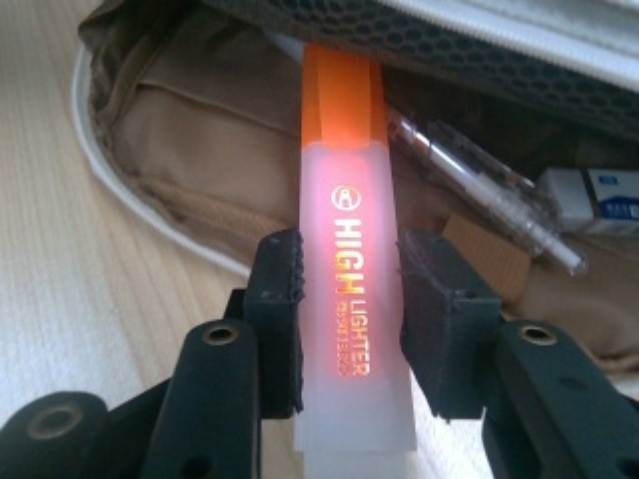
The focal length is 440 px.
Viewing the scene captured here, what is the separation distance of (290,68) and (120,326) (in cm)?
10.5

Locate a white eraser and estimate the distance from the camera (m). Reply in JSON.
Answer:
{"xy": [624, 202], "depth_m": 0.125}

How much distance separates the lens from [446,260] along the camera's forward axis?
0.080 metres

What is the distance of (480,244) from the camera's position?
125mm

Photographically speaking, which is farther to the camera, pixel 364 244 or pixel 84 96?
pixel 84 96

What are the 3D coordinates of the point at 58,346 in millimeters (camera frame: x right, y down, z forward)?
(-79, 32, 129)

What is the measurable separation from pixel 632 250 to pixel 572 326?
0.032 m

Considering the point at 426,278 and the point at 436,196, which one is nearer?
the point at 426,278

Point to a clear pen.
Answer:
(478, 188)

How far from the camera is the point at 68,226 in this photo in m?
0.144

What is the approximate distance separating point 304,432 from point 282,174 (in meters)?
0.089

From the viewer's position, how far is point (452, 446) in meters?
0.120

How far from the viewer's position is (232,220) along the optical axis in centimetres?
13.6

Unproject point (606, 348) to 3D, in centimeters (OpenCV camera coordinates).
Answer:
(8.0, 3.0, 12.1)

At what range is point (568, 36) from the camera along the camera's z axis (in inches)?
3.12

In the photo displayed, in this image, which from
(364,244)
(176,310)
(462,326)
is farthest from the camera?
(176,310)

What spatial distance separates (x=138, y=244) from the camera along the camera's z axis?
0.465ft

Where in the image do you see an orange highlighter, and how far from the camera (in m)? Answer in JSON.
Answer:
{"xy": [350, 278], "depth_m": 0.085}

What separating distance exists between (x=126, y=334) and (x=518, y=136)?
5.50 inches

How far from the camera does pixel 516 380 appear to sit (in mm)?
60
